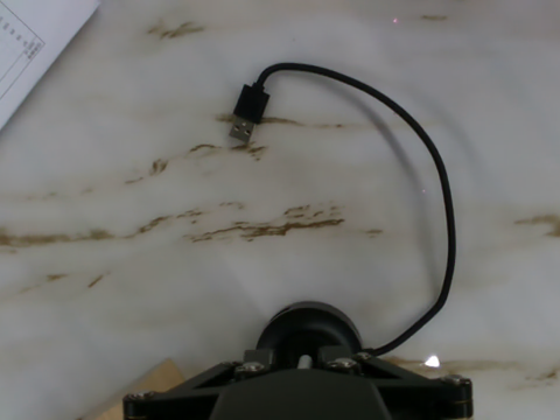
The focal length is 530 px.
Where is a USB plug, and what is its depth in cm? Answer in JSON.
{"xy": [253, 98], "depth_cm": 28.8}
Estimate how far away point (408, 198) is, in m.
0.29
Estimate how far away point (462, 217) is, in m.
0.29
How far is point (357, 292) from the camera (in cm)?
29.6
